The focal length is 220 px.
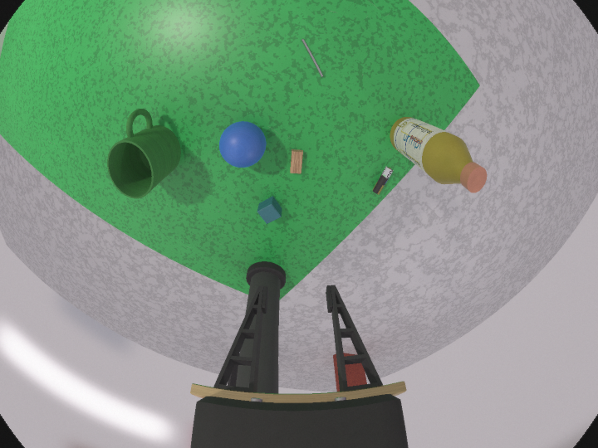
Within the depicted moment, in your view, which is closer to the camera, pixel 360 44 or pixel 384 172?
pixel 360 44

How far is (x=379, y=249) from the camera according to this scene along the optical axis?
1.547 meters

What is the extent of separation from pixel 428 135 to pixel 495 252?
244.5cm

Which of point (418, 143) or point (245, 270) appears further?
point (245, 270)

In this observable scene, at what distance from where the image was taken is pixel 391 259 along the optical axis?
1614mm

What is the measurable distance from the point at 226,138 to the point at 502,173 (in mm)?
1917

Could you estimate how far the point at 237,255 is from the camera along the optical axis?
457 mm

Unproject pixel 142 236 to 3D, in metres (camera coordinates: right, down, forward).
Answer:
(-0.364, 0.028, 0.423)

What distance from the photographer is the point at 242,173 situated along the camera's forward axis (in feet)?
1.152

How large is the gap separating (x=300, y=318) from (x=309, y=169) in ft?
6.573

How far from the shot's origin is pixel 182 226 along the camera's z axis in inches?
16.12

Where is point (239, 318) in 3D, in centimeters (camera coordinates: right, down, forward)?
(-61.0, 96.9, 207.1)

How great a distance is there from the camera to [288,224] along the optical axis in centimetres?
41.3

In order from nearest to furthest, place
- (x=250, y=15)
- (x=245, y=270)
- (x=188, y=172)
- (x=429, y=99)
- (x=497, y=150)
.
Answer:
1. (x=250, y=15)
2. (x=429, y=99)
3. (x=188, y=172)
4. (x=245, y=270)
5. (x=497, y=150)

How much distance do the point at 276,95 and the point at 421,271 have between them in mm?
1936

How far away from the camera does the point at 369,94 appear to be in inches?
10.97

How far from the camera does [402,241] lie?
1.508 m

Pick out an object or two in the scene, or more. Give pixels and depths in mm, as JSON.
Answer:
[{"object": "battery", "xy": [382, 180], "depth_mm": 348}, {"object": "bottle", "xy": [438, 153], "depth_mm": 203}, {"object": "cube", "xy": [269, 210], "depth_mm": 359}, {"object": "ball", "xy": [242, 144], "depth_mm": 260}, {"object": "block", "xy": [296, 161], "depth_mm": 331}, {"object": "mug", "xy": [135, 164], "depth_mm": 301}]
